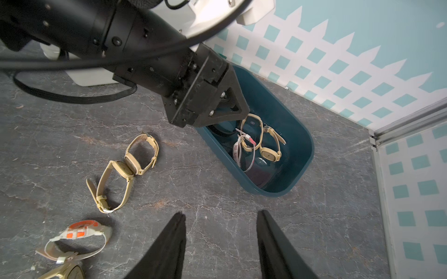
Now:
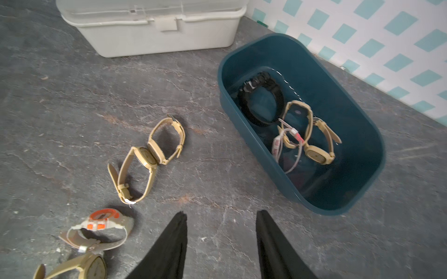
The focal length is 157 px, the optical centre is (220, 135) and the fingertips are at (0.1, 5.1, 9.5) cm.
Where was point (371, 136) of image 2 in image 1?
[304, 135]
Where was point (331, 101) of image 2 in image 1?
[275, 112]
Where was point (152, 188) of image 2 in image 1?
[130, 197]
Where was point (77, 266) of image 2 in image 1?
[57, 273]
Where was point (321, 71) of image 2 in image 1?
[264, 90]
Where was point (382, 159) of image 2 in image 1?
[312, 151]
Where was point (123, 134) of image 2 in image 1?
[100, 152]
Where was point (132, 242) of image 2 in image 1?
[111, 249]
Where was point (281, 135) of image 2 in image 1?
[239, 141]
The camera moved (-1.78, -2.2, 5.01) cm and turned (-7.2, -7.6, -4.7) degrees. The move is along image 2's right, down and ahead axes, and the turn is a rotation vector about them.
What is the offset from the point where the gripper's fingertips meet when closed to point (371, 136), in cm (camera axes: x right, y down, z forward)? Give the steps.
Same point in image 1: (304, 135)
Lens distortion: small
Without the rotation = (304, 135) rotated by (7.2, 7.6, 4.7) degrees = (334, 123)
Parallax in x = 334 - 371 = -37 px
Pixels from centre = 334 - 220 = 114 px
Depth = (focal length × move right - pixels from centre × move ahead) / parallax = (157 × (-1.78) - 114 × 5.01) / (-37) = (-279.46 - 571.14) / (-37) = -850.6 / (-37) = 23.0 cm
Right of the camera ≈ 22.3 cm
Down from the camera ≈ 0.1 cm
Offset = (right, down, depth) - fingertips = (22.3, 0.1, 23.0) - (0.1, 5.1, 9.5) = (22.2, -5.0, 13.5) cm
Is that point where the fingertips would close? no
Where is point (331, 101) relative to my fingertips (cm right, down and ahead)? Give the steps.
Same point in image 1: (275, 112)
Lens distortion: small
Without the rotation = (275, 112) rotated by (7.2, 7.6, 4.7) degrees = (304, 95)
Parallax in x = 304 - 331 = -27 px
Pixels from centre = 304 - 220 = 84 px
Depth = (focal length × move right - pixels from centre × move ahead) / parallax = (157 × (-1.78) - 84 × 5.01) / (-27) = (-279.46 - 420.84) / (-27) = -700.3 / (-27) = 25.9 cm
Right of the camera ≈ 18.4 cm
Down from the camera ≈ -5.2 cm
Offset = (right, down, depth) - fingertips = (18.4, -5.2, 25.9) - (0.1, 5.1, 9.5) = (18.3, -10.3, 16.4) cm
Is that point where the fingertips would close? no
